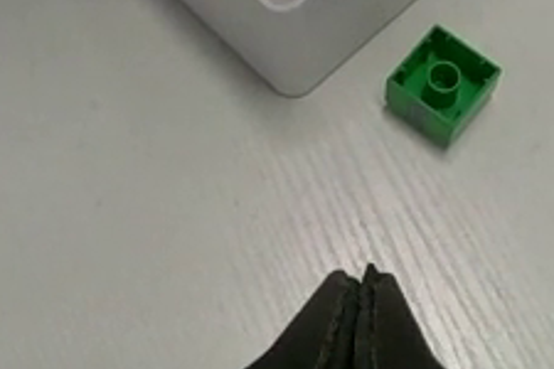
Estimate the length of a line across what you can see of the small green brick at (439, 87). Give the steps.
True span ~ 3.7 cm
Opposite edges: (413, 124), (470, 46)
Span in pixels = sqrt((470 - 413)**2 + (124 - 46)**2) = 97 px
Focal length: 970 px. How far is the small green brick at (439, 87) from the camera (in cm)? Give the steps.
Depth = focal length * true span / span in pixels = 970 * 3.7 / 97 = 37.0 cm
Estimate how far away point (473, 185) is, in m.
0.376
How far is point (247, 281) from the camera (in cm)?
35.7
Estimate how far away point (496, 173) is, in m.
0.378
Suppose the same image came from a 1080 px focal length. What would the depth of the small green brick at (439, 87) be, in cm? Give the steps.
Depth = focal length * true span / span in pixels = 1080 * 3.7 / 97 = 41.2 cm
